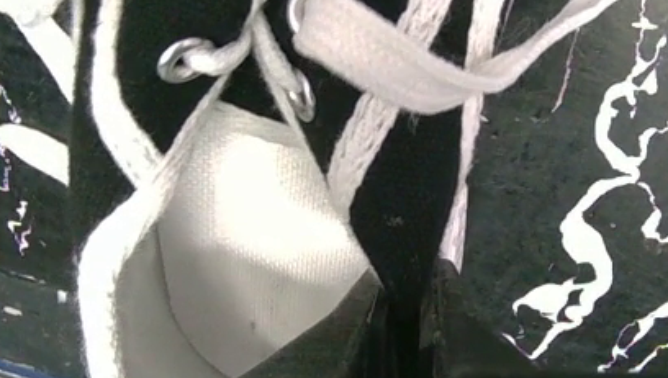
Question: Need depth of pixel (282, 275) from the camera. Measure in millimetres. Number only.
Answer: 156

Question: What's the camera depth reading for pixel (555, 339) in millimetres? Number only.
Answer: 232

Question: Tell me how far into the scene pixel (2, 208) sits, measured from the camera. Measure in millimetres. Number only.
Answer: 255

Question: Tell me how far into the scene pixel (586, 202) sits, measured from the camera. Measure in millimetres. Number only.
Answer: 192

